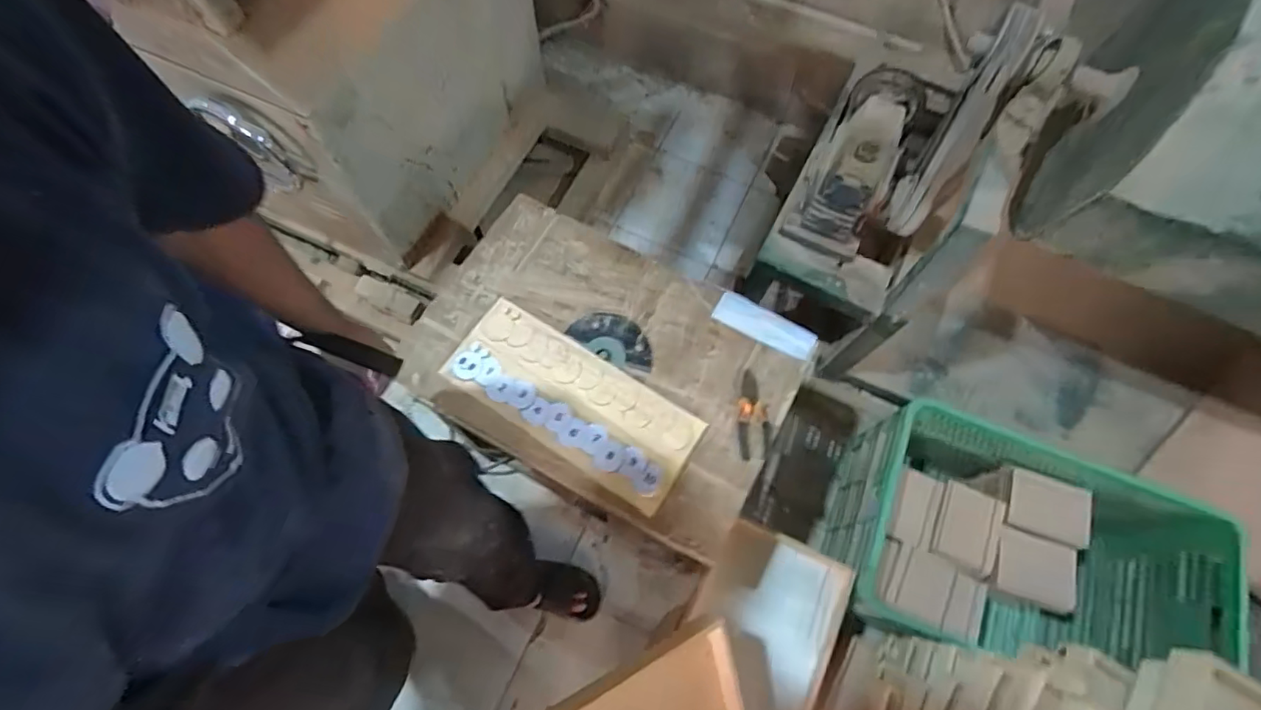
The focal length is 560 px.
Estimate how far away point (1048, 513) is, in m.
1.075
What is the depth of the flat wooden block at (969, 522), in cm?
106.0
